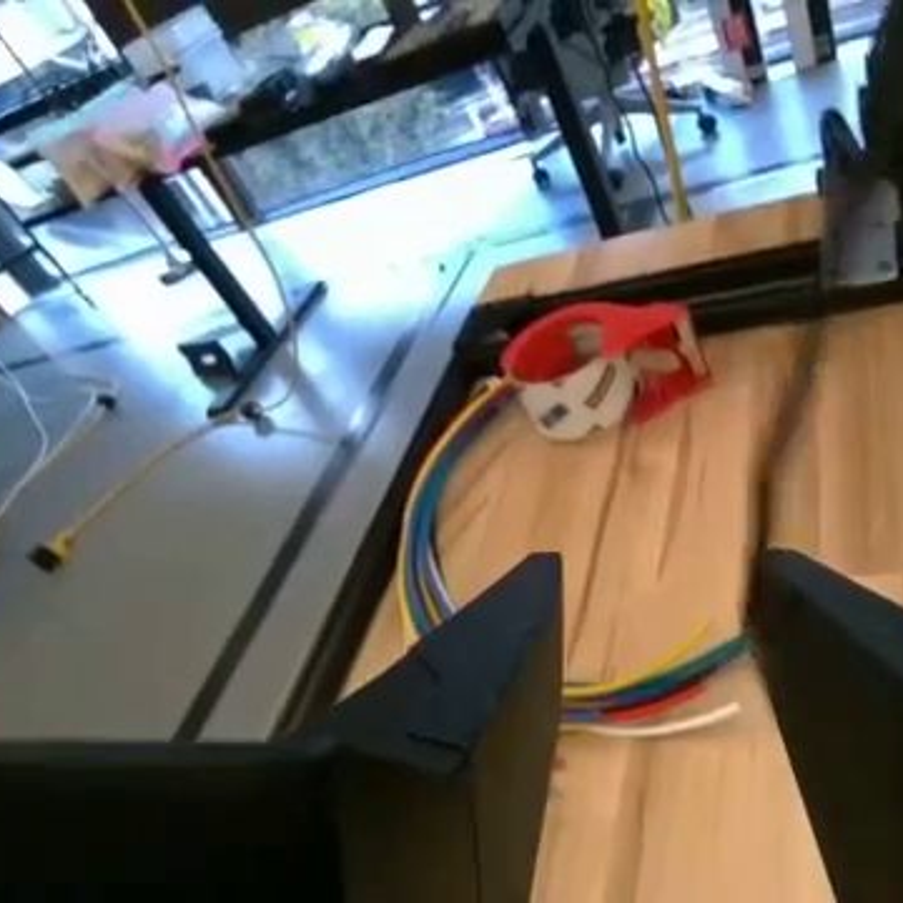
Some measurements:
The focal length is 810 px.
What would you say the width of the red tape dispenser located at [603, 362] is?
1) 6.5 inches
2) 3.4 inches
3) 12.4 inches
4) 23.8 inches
2)

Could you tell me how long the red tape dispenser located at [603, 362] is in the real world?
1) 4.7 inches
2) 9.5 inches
1)

